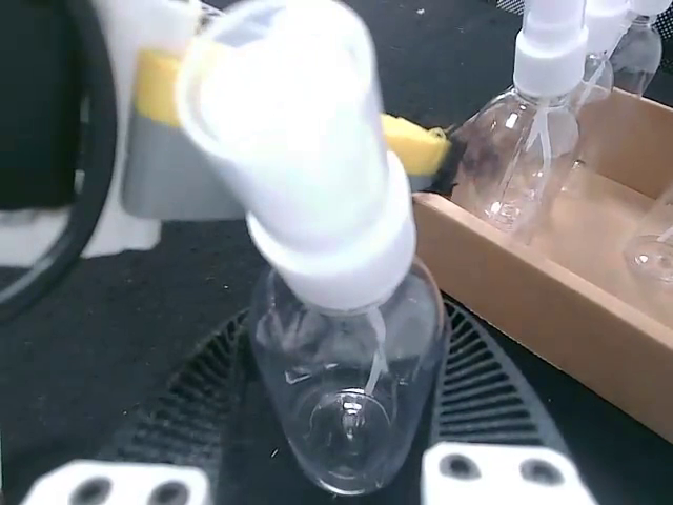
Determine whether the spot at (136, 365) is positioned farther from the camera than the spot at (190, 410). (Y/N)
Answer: Y
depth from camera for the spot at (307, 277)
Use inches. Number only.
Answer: 2.9
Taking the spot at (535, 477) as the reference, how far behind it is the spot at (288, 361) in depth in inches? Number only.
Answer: 0.9
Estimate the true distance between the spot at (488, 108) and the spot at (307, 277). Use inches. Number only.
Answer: 6.1
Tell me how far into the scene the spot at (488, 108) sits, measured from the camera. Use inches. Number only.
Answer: 7.8
